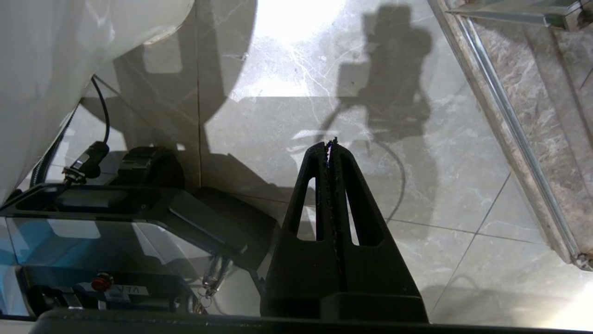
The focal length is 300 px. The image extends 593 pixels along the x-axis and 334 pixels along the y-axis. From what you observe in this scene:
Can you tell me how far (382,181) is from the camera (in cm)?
55.0

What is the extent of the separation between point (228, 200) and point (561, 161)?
0.559m

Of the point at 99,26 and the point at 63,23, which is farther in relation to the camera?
the point at 99,26

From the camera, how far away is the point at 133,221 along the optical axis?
0.361 metres

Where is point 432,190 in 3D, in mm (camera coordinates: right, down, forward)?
(249, 43, 544)

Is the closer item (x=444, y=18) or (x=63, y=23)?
(x=63, y=23)

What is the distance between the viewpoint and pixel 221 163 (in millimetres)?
581

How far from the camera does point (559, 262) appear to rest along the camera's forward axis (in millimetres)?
580

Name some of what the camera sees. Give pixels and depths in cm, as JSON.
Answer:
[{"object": "shower threshold", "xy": [519, 130], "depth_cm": 43.5}]

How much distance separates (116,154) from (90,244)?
0.268 meters

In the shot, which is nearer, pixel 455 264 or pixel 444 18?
pixel 444 18

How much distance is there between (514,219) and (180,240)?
22.75 inches

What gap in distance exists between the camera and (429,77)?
455 millimetres

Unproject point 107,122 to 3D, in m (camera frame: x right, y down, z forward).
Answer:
(-0.360, -0.086, 0.567)

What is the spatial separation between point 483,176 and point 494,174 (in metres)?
0.017

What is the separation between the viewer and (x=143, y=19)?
0.344 metres

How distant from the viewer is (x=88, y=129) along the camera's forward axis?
58.3 centimetres

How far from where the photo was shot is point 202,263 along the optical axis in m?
0.379
